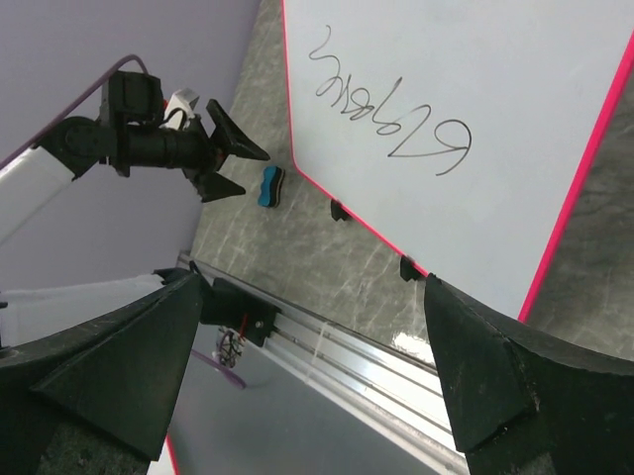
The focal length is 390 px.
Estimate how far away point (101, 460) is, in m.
0.091
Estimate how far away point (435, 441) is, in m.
0.397
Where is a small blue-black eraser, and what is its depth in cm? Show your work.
Pixel: (273, 173)
Opposite edges: (267, 207), (275, 166)
Size in the image = √((275 - 267)² + (207 - 166)²) = 42 px
Actual size ≈ 7.2 cm
Depth = focal length × actual size / size in the image = 390 × 7.2 / 42 = 66.9 cm
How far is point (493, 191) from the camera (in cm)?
30.5
